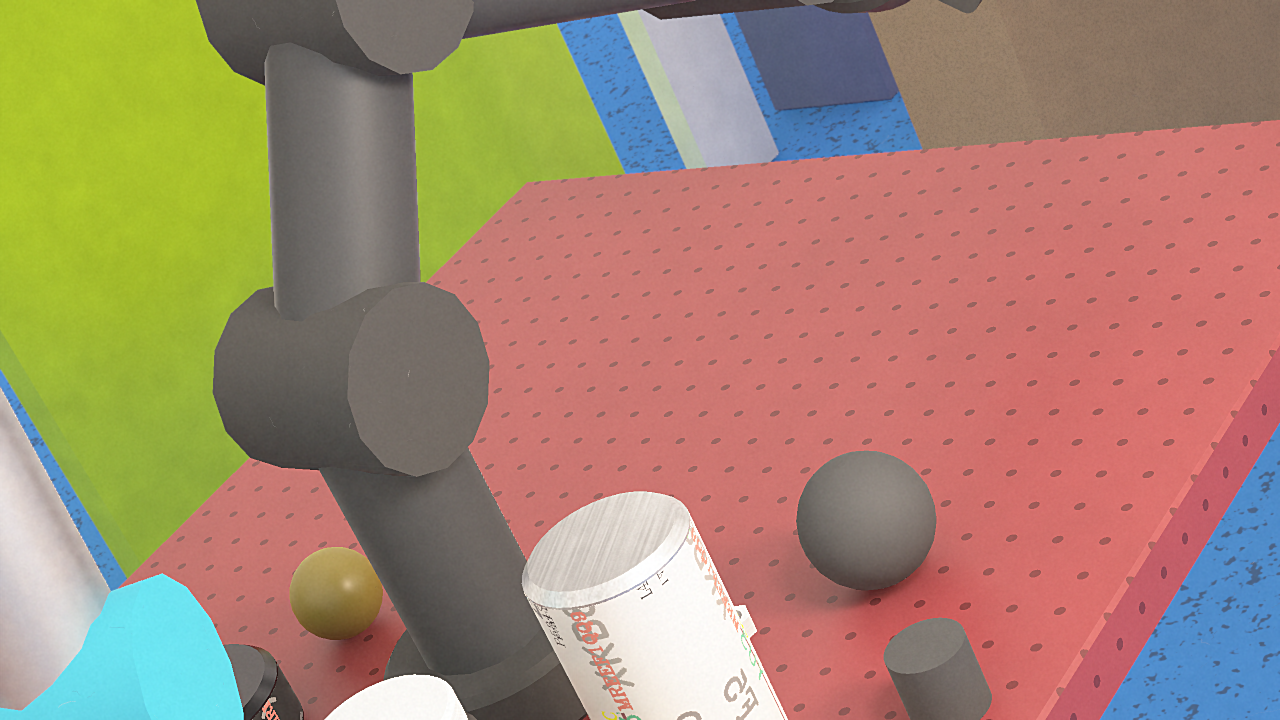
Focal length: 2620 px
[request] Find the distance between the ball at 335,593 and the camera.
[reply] ~1.186 m
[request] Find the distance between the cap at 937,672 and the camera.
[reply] ~0.959 m
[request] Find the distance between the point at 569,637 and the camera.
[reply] ~0.933 m
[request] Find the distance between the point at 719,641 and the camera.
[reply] ~0.943 m
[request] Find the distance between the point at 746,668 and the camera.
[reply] ~0.957 m
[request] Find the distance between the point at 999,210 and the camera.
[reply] ~1.314 m
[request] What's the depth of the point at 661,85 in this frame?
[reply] ~2.998 m
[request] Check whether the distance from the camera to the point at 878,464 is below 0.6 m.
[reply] no
